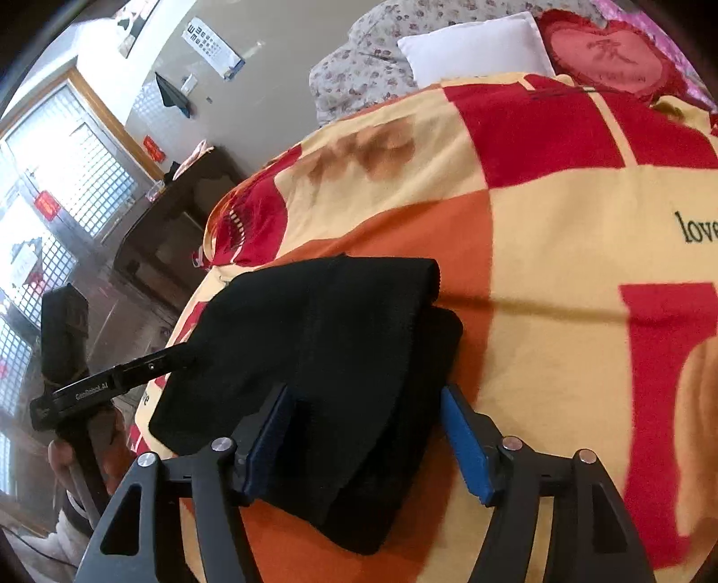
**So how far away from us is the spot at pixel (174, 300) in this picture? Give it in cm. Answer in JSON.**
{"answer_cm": 190.6}

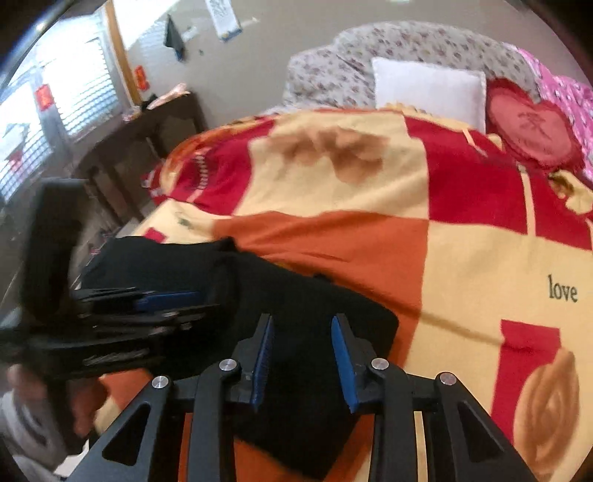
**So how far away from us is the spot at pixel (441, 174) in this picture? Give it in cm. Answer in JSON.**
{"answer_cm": 20.2}

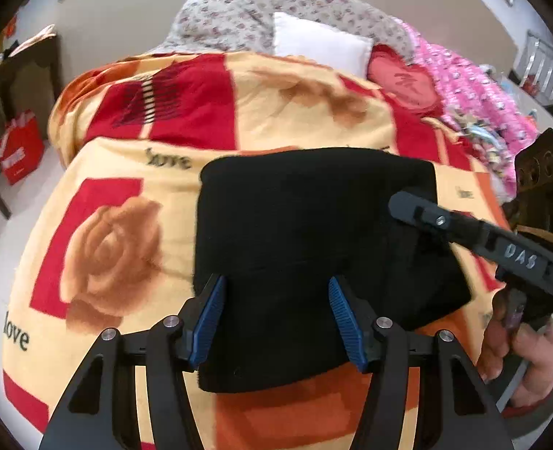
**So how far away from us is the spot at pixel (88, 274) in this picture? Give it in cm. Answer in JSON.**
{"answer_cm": 13.0}

